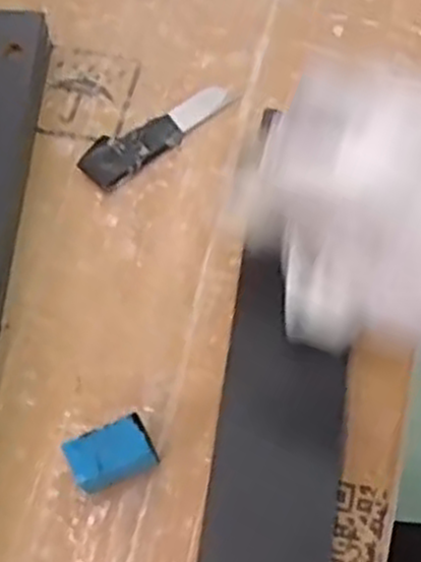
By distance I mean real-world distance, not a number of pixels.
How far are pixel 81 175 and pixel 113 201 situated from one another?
0.082 feet

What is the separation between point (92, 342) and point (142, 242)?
0.210 feet

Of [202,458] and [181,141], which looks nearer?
[202,458]

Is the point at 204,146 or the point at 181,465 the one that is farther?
the point at 204,146

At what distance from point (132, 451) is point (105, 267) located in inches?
4.58

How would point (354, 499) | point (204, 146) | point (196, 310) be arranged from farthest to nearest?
point (204, 146)
point (196, 310)
point (354, 499)

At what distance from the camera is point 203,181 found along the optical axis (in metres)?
0.469

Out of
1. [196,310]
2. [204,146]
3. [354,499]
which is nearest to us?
[354,499]

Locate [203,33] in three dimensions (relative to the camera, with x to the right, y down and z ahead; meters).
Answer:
(-0.004, -0.152, 0.517)

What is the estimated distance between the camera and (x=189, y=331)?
0.428 meters

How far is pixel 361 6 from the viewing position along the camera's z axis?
0.524m

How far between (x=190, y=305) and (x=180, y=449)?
0.081 metres

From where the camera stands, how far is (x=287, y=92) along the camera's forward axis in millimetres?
494

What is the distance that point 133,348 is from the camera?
0.425 meters

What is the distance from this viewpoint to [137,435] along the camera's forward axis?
1.235 feet

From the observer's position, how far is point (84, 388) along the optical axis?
0.416 m

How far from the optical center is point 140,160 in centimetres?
47.3

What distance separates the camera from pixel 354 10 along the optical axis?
0.521 metres

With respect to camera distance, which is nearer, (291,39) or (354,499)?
(354,499)

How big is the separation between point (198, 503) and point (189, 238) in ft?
0.489

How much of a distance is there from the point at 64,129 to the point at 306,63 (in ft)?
0.499

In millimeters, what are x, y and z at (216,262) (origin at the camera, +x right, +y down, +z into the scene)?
(3, -9, 446)

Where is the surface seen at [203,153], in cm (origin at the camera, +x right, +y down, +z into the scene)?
(-0.4, -7.3, 47.8)
